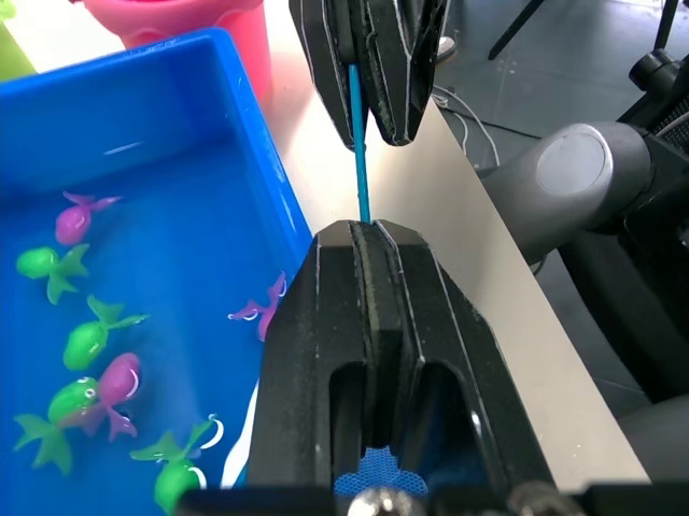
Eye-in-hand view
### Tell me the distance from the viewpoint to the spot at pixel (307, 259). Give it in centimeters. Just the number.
7.1

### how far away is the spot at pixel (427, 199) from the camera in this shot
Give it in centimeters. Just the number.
30.1

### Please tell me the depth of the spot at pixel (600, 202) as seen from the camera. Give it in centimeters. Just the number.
36.0

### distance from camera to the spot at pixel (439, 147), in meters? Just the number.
0.328

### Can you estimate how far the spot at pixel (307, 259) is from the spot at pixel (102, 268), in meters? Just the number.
0.228

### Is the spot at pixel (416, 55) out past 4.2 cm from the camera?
Yes.

